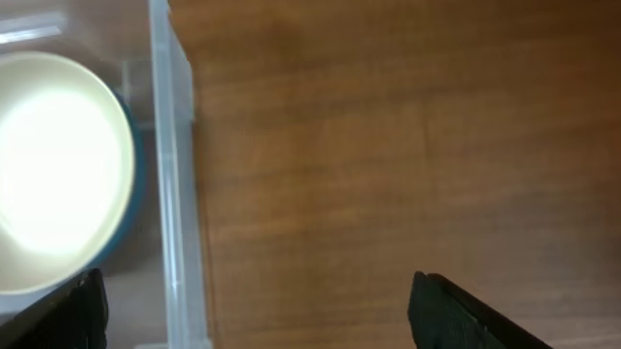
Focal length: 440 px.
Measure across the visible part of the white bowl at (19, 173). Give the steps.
True size ≈ 20.0 cm
Edges: (20, 53), (20, 292)
Size in the image = 292 - 53 = 239 px
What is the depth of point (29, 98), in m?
0.412
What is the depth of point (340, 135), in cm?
41.6
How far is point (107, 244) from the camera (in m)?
0.351
